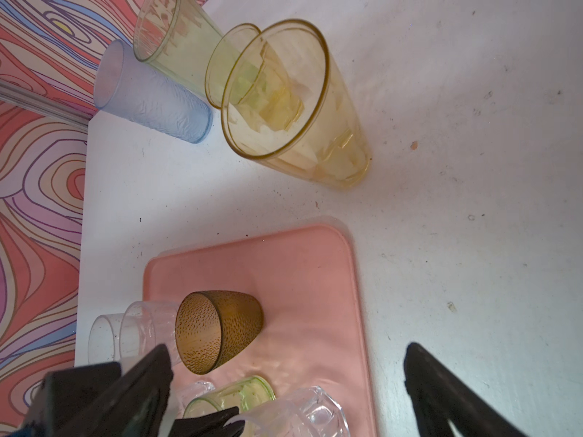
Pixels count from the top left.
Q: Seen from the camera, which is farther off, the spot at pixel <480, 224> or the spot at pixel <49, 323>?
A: The spot at pixel <49, 323>.
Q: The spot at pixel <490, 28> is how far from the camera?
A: Approx. 21.5 cm.
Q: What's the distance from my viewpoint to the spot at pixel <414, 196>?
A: Approx. 23.0 cm.
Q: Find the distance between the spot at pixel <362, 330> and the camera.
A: Approx. 23.6 cm.
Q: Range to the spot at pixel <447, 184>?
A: Approx. 21.8 cm.
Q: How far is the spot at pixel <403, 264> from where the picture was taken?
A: Approx. 22.8 cm.
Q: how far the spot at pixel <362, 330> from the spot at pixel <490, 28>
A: Approx. 27.2 cm.
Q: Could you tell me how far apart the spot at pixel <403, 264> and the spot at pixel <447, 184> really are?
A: Approx. 7.6 cm.
